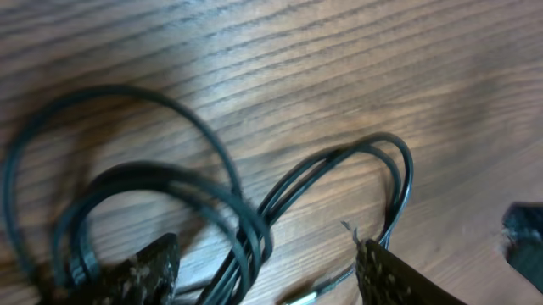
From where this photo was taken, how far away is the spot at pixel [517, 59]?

21.3 cm.

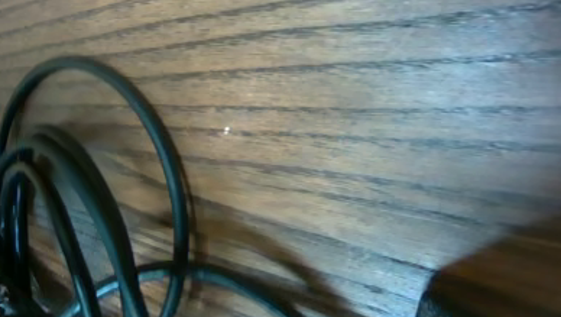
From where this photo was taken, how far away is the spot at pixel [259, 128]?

11.3 cm.

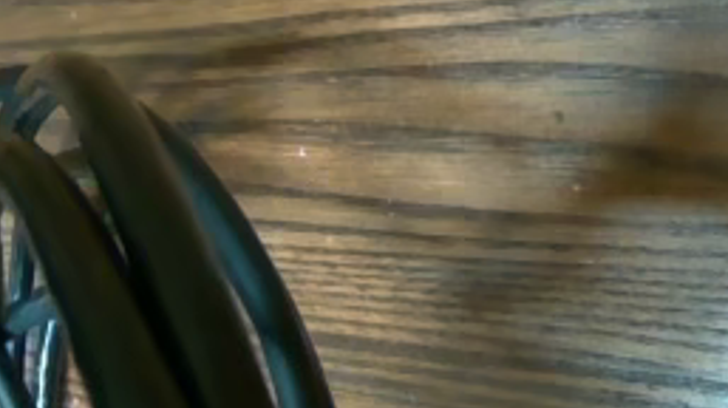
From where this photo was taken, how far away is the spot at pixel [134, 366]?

6.5 cm.

